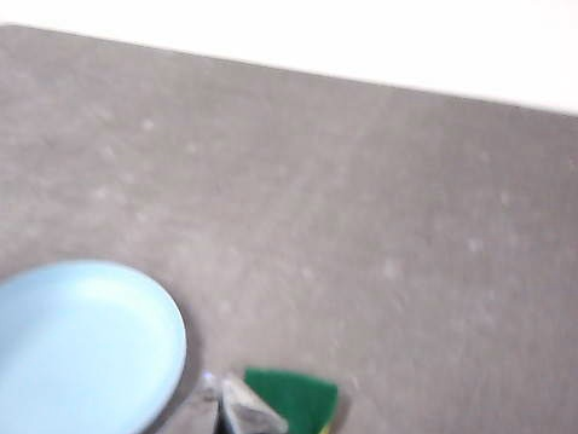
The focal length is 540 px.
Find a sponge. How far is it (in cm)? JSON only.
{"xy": [296, 397], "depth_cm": 37.7}
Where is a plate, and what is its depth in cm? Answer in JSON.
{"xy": [55, 363], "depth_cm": 44.2}
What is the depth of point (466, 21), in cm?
63.9
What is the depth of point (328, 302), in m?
0.479
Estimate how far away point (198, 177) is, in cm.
61.4
